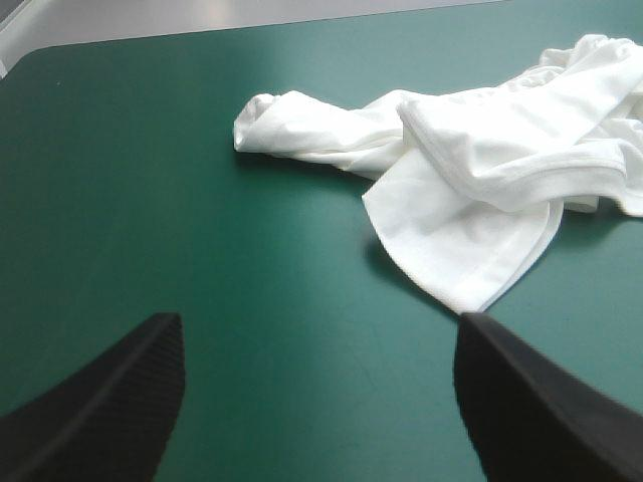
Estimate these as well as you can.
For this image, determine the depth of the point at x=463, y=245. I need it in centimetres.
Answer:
30.4 centimetres
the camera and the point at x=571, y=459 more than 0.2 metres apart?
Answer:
no
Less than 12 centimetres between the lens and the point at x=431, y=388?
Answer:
no
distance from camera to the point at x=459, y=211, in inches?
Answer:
12.6 inches
